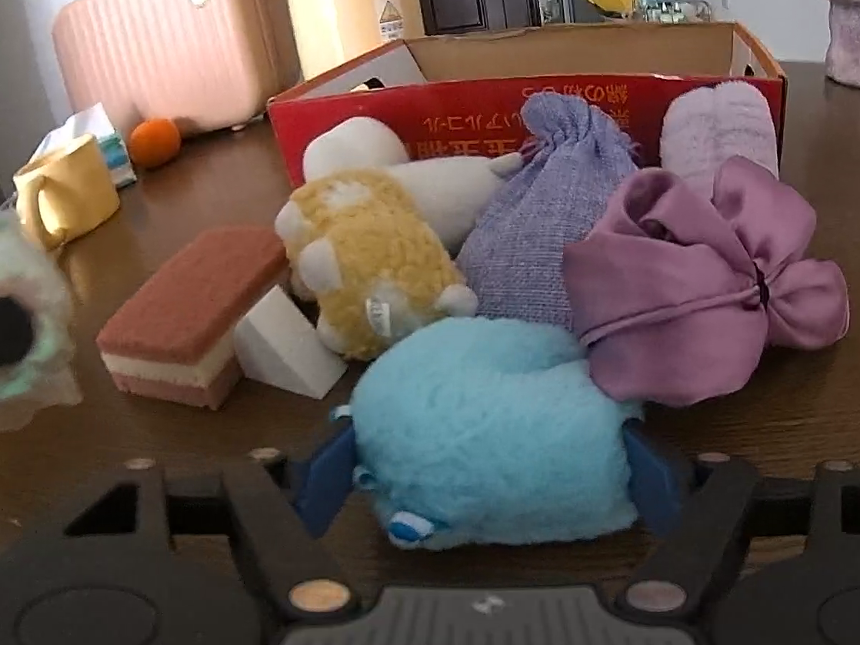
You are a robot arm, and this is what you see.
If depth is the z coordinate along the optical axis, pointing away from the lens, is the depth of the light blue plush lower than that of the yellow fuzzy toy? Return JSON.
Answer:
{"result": "yes"}
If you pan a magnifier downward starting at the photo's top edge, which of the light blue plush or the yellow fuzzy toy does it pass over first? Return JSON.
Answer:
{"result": "the yellow fuzzy toy"}
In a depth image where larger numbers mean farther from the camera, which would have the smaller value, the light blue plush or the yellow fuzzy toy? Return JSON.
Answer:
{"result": "the light blue plush"}
